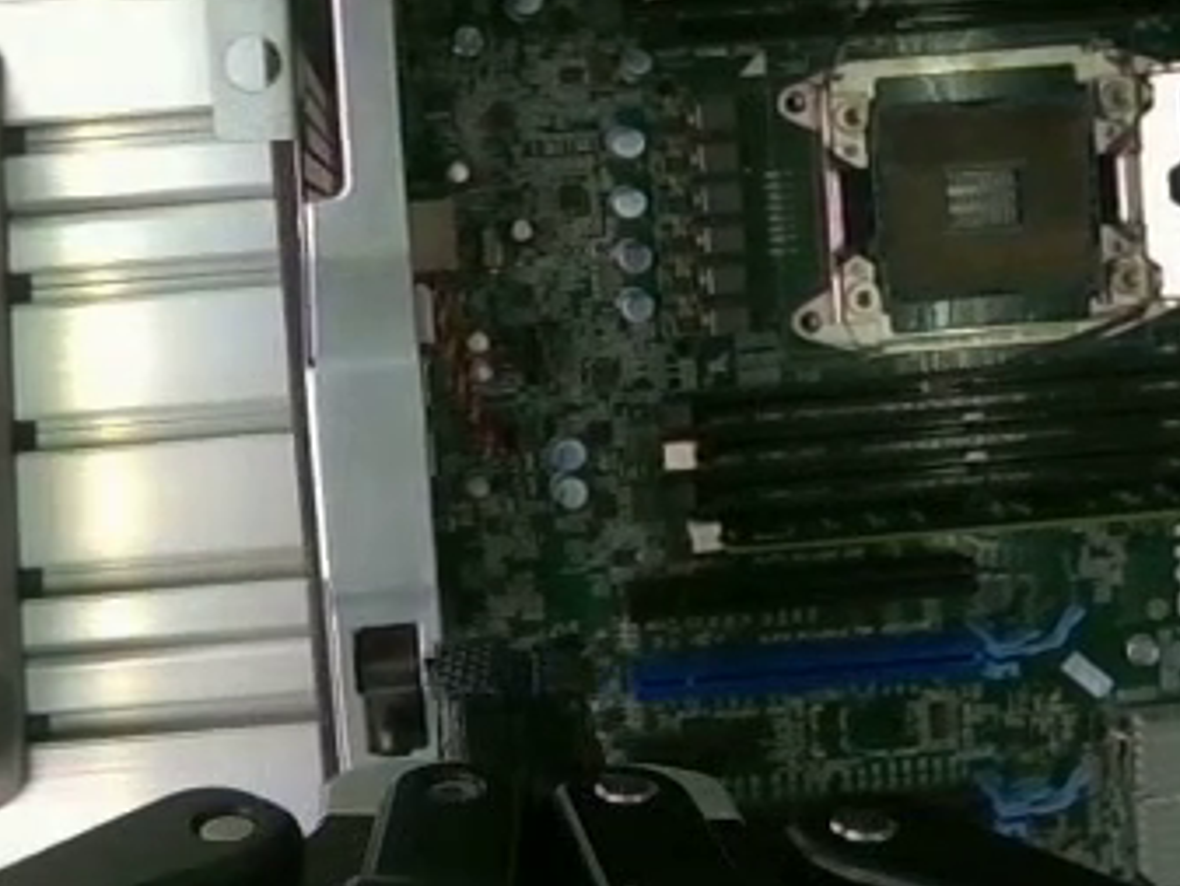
- Keeping the camera still, which direction would the CPU socket seen at (x=978, y=173) have to move to be centred left-to-right in the image? Answer left or right.
- Left.
- Is it left or right that the motherboard seen at (x=971, y=288) needs to move in order to be horizontally centred in the image?
- Left.
- Is the CPU socket seen at (x=978, y=173) narrow enough to be grasped by fingers that can open only to 4 cm? (Y/N)
- N.
